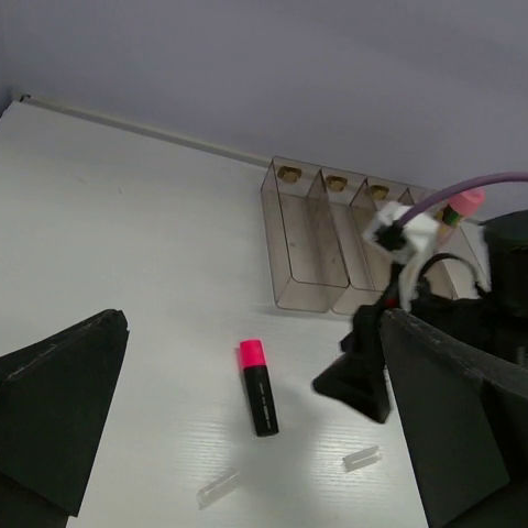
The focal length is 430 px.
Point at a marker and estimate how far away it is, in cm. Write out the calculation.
Position in the image: (252, 362)
Edges: (248, 340), (267, 434)
Apparent size = √((267 − 248)² + (434 − 340)²) = 96 px
Actual size ≈ 10.2 cm
Depth = focal length × actual size / apparent size = 430 × 10.2 / 96 = 45.7 cm
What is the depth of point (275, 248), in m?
0.582
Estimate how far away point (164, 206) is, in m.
0.589
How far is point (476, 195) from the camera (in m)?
0.623
